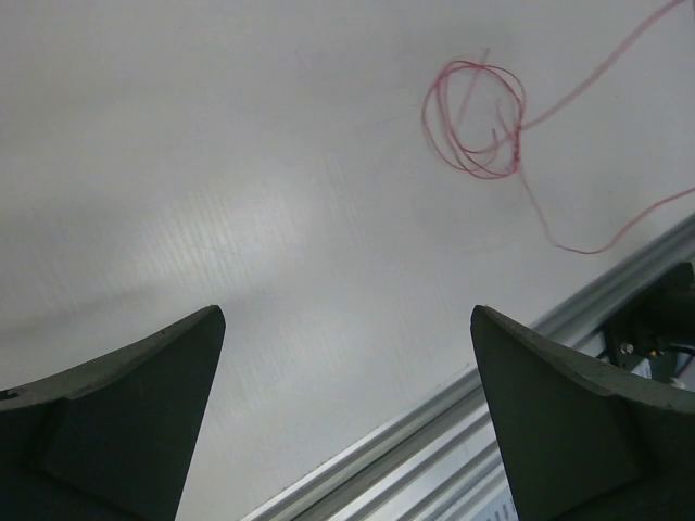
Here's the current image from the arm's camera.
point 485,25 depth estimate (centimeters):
38.0
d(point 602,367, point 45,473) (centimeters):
10.6
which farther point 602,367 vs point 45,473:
point 602,367
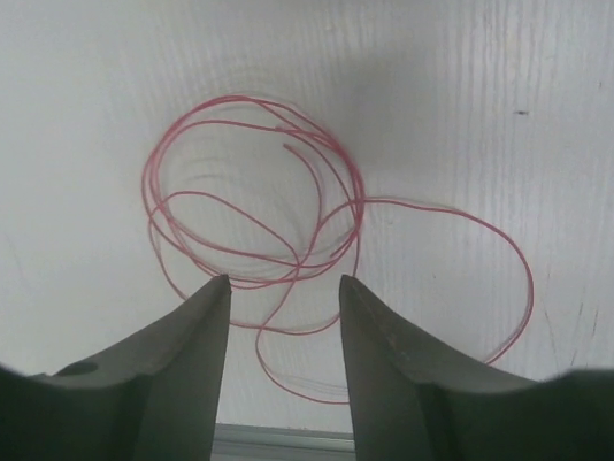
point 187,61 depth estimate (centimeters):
20.0
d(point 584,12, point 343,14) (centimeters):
8.7
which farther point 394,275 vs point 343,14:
point 394,275
